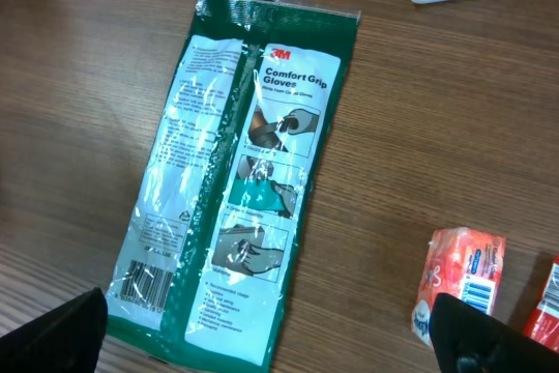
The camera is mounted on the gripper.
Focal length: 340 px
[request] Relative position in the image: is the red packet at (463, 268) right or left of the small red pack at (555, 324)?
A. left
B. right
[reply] A
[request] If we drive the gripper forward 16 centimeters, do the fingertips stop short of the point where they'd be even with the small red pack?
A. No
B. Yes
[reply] A
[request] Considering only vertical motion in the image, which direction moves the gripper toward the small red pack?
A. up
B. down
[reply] B
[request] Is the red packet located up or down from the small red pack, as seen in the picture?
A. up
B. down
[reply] A
